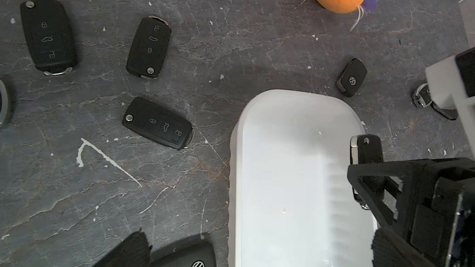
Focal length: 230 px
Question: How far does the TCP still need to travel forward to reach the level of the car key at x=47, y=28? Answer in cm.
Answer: 16.3

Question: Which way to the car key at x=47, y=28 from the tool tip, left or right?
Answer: left

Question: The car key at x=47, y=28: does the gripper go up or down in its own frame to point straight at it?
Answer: up

